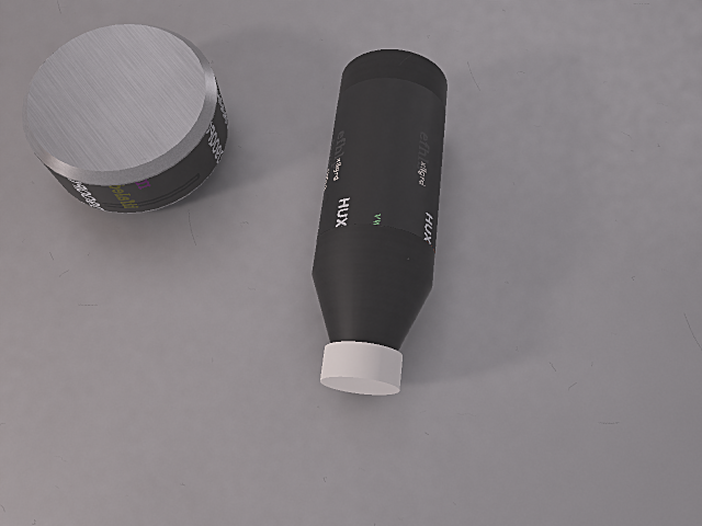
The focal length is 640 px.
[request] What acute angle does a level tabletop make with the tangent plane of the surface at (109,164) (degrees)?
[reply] 1°
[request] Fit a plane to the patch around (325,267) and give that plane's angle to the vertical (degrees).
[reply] 36°
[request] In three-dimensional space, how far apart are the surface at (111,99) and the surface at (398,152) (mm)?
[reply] 128mm
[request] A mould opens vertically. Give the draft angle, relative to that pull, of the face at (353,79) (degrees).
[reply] 44°
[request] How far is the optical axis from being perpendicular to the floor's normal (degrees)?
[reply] 68°
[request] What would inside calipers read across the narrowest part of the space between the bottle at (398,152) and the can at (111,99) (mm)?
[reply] 52mm
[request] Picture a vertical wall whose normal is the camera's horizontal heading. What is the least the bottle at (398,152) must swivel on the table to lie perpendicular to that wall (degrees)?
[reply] 7°
